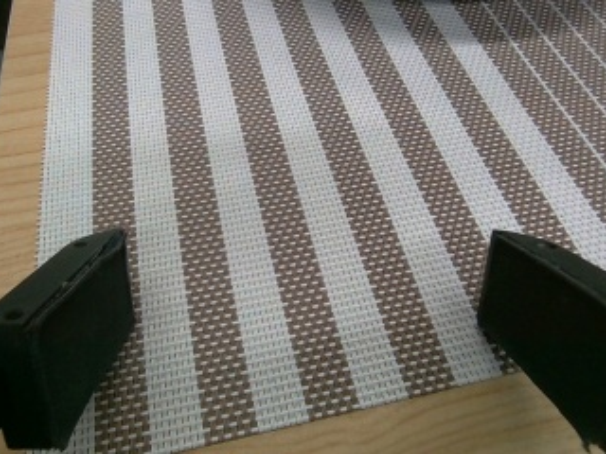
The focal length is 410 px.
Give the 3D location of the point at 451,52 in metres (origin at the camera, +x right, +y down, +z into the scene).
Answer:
(0.052, -0.062, 0.148)

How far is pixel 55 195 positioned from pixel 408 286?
0.323ft

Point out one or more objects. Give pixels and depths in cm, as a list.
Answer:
- placemat [294,190]: 11.6 cm

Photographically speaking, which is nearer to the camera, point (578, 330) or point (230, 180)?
point (578, 330)

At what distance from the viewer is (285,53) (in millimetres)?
143

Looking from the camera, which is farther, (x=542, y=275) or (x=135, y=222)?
(x=135, y=222)

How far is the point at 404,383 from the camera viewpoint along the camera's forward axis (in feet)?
0.306

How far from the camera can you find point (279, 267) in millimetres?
104

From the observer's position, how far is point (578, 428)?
2.72 inches

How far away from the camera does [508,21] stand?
158mm

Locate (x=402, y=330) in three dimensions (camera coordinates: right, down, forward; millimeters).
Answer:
(23, 24, 99)

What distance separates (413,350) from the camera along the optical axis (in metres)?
0.098

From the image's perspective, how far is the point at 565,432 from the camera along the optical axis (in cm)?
9.2

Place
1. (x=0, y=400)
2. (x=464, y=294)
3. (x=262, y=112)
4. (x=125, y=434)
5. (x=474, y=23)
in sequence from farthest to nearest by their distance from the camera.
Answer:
(x=474, y=23) → (x=262, y=112) → (x=464, y=294) → (x=125, y=434) → (x=0, y=400)

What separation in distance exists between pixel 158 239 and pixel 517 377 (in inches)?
3.62

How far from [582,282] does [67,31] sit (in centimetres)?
17.0

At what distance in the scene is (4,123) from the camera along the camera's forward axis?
0.120m

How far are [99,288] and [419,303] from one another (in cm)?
7.3
